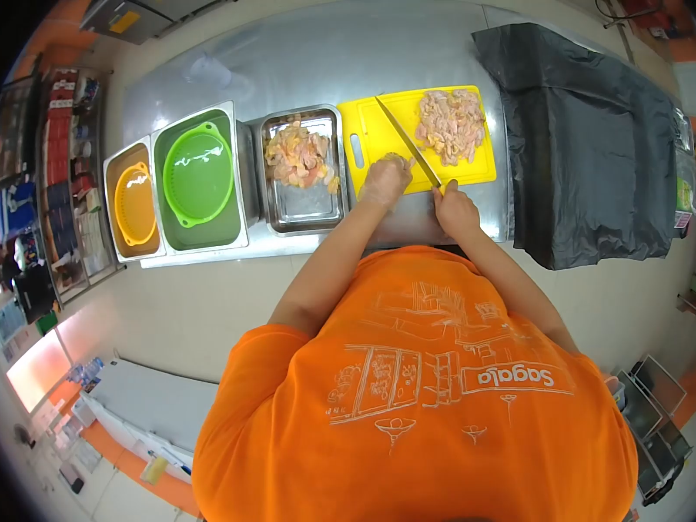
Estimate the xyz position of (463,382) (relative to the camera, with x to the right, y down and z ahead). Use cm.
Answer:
(10.0, 10.7, 20.0)

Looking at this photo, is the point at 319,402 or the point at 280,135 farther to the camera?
the point at 280,135

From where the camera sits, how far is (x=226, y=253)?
717mm

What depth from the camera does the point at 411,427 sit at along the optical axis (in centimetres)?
16.9

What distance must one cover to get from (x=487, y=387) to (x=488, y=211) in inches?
20.95

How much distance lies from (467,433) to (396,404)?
0.206ft

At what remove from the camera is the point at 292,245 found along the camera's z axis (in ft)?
2.27

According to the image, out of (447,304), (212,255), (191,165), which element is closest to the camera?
(447,304)

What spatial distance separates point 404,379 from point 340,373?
55mm

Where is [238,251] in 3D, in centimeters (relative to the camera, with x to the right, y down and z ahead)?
(-31.3, -2.7, 71.9)

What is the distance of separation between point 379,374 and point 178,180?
0.64 m

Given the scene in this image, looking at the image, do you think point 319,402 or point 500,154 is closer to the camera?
point 319,402

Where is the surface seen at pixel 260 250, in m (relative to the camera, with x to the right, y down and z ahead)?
(-0.239, -0.030, 0.703)

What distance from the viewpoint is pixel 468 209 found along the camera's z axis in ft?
1.64

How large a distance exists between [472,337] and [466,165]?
0.46 meters

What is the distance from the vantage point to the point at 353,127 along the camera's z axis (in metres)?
0.57

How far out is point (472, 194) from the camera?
0.59 meters

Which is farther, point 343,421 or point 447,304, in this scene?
point 447,304

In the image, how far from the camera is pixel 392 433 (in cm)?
17.0

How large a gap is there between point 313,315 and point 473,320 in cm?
24.0

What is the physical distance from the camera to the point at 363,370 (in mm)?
216

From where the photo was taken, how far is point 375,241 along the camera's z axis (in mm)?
645

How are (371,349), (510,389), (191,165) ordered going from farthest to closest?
(191,165) → (371,349) → (510,389)
